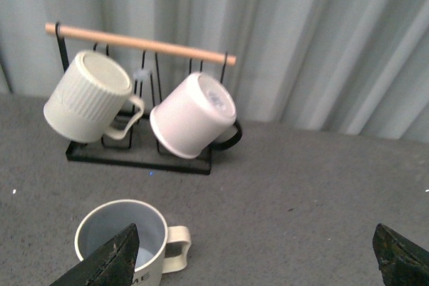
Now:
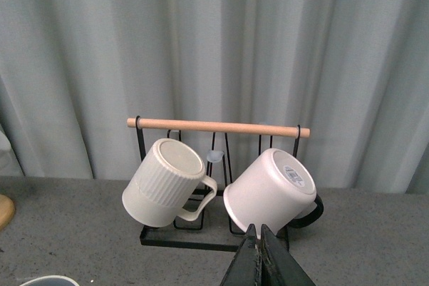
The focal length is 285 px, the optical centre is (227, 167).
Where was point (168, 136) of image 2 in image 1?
[94, 50]
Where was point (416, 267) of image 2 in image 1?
[313, 188]
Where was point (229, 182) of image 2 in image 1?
[157, 103]
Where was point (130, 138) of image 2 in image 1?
[51, 50]
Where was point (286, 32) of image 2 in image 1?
out of view
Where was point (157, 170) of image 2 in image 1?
[81, 82]
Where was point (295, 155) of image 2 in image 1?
[221, 82]
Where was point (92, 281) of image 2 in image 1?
[14, 192]
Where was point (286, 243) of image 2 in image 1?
[209, 166]
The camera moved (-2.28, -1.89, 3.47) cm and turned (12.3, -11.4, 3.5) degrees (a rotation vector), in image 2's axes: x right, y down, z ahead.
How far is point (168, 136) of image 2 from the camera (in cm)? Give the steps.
Same point in image 1: (94, 50)
Lens distortion: small
Corrected for the turn = (94, 50) rotated by (-12.3, 11.4, -3.5) degrees = (159, 128)
Disparity in x = 159 − 168 = -9 px, too small to triangulate
Depth by eye ≈ 41.8 cm
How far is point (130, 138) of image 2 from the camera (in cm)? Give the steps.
Same point in image 1: (51, 50)
Lens distortion: small
Corrected for the turn = (51, 50) rotated by (-12.3, 11.4, -3.5) degrees = (125, 132)
Disparity in y = 132 − 138 = -6 px, too small to triangulate
Depth by eye ≈ 53.2 cm
